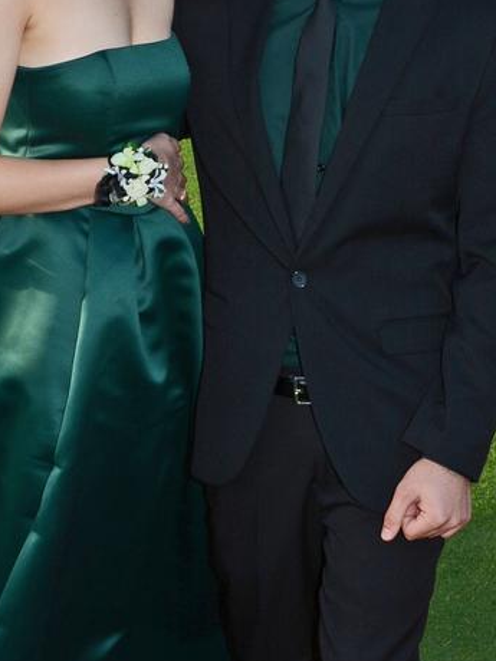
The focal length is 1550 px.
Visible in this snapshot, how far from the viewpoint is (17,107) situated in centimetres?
268

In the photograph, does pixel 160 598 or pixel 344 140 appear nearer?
pixel 344 140

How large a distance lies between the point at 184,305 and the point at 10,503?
0.48m

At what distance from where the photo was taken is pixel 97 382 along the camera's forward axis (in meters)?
2.70

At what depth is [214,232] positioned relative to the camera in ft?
8.73

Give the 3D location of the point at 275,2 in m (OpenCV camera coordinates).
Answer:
(0.04, -0.54, 2.57)

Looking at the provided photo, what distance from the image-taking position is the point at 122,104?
2645 millimetres

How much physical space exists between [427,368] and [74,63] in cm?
78

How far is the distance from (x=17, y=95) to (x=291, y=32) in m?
0.49

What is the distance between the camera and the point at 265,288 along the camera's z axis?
2563mm

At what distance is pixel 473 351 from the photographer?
2.50 metres

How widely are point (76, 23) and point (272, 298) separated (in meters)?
0.58

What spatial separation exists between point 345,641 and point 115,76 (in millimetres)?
1020

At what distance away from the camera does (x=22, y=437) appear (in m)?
2.75

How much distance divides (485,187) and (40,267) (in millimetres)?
785

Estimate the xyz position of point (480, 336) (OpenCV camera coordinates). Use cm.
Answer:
(37, 1, 249)

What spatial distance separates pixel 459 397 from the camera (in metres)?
2.49

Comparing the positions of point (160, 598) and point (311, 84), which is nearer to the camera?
point (311, 84)

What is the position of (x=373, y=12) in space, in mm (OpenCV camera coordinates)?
(197, -504, 2496)

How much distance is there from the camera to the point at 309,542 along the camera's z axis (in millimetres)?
2678
